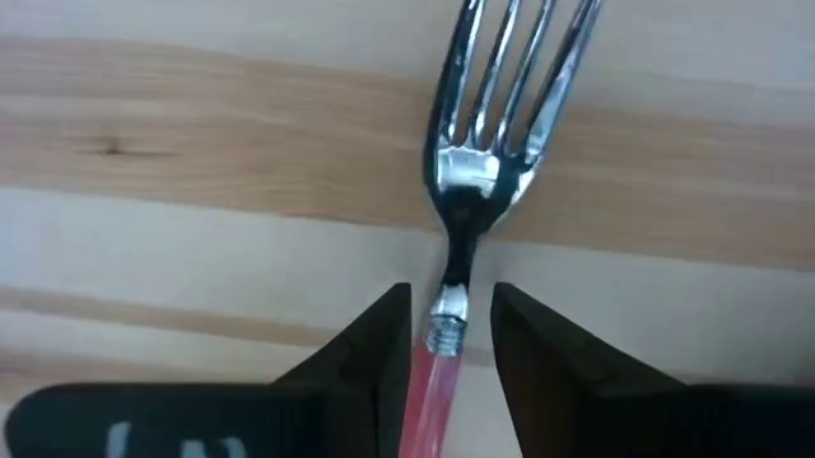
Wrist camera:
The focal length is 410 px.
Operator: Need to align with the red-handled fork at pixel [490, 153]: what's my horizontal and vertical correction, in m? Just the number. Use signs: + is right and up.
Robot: 0.007, 0.040
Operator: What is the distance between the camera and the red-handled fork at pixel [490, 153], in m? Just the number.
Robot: 0.092
